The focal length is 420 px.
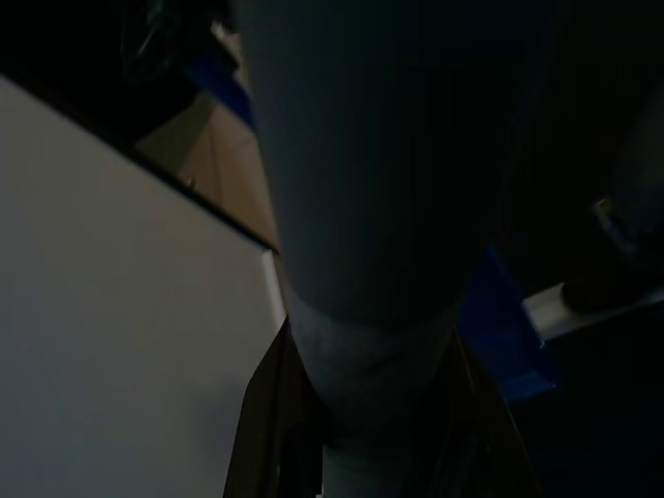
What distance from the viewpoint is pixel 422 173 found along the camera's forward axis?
0.052m

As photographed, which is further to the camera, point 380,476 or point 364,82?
point 380,476

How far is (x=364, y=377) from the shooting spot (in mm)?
63

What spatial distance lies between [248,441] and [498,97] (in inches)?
2.27

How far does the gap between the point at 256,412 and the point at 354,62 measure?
0.168 ft

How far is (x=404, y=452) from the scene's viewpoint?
0.248ft

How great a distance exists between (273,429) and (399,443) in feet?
0.082

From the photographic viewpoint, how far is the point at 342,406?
68 mm

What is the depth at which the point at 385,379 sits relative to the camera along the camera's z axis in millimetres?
63

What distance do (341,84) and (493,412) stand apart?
0.175ft

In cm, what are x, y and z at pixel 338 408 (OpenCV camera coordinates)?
(0.1, 2.6, 6.9)

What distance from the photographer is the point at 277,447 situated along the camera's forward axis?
6.0cm

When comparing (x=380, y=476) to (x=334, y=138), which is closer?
(x=334, y=138)

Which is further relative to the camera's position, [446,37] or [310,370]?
[310,370]

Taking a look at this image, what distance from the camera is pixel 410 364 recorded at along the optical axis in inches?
2.46

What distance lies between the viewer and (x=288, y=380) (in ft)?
0.221

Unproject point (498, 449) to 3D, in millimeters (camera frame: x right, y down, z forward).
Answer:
(24, 29, 61)
